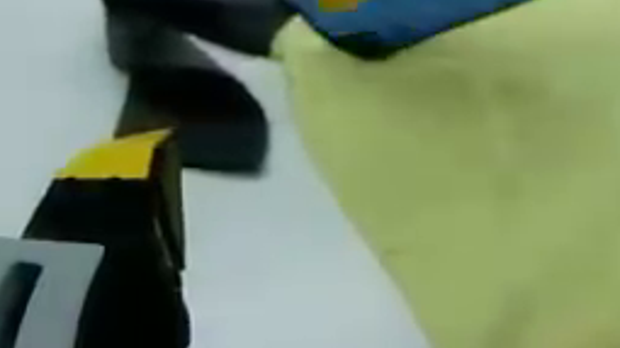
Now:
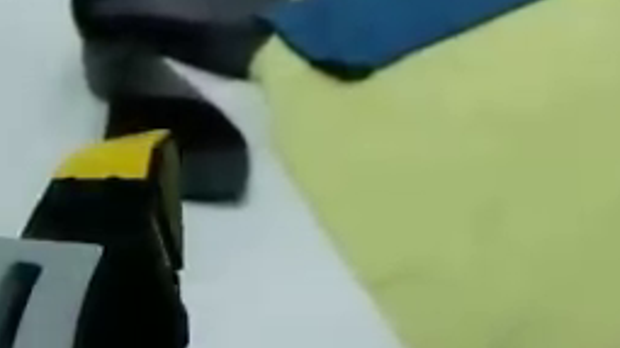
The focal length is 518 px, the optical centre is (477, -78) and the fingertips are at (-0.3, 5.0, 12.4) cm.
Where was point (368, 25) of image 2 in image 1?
[389, 9]
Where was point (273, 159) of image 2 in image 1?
[292, 133]
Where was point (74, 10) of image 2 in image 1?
out of view
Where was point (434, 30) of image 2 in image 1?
[455, 15]
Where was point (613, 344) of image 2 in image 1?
out of view
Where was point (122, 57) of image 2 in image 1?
[146, 30]
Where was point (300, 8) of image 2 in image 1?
out of view
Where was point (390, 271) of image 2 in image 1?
[403, 245]
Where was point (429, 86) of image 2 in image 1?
[448, 69]
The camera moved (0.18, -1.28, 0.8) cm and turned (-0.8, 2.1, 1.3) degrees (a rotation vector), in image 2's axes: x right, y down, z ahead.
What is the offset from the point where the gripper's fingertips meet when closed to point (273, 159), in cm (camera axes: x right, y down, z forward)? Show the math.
Same point in image 1: (292, 133)
Lens distortion: too large to triangulate
Estimated depth ≈ 22.9 cm
Right of the camera ≈ -10.4 cm
Down from the camera ≈ 12.1 cm
From the fingertips = (right, down, depth) − fingertips = (-10.4, 12.1, 22.9) − (-0.3, 5.0, 12.4) = (-10.1, 7.1, 10.5) cm
Between the fingers? no
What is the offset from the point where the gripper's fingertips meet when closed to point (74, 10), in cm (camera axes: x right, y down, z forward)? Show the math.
Same point in image 1: out of view, so can't triangulate
Estimated depth ≈ 24.0 cm
Right of the camera ≈ -24.5 cm
Down from the camera ≈ 5.4 cm
From the fingertips = (right, down, depth) − fingertips = (-24.5, 5.4, 24.0) − (-0.3, 5.0, 12.4) = (-24.2, 0.4, 11.6) cm
Between the fingers? no
